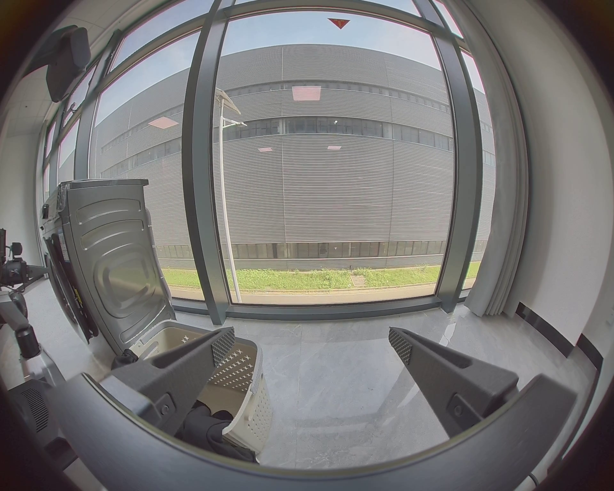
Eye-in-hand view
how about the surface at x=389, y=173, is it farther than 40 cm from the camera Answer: yes
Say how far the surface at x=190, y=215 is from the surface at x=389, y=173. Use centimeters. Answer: My estimate is 101.6 cm.
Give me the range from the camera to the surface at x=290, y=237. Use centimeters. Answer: 87.8 cm.
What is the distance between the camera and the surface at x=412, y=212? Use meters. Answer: I'd say 0.843 m.
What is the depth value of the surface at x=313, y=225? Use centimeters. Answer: Somewhere near 86.1 cm.
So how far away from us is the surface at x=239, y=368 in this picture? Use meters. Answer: Roughly 0.423 m.
